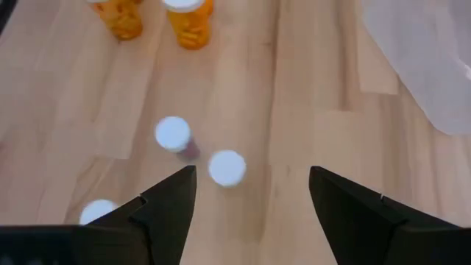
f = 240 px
If a tool sweeps the bottle at pixel (x=118, y=12) rightward in the camera image, does the bottle at pixel (x=118, y=12) get closer to the white cap at pixel (x=226, y=165)?
Answer: Yes.
If this photo were flipped top-to-bottom, would the bottle at pixel (x=118, y=12) appear to the right or left of the white cap at pixel (x=226, y=165)?
Answer: Left.
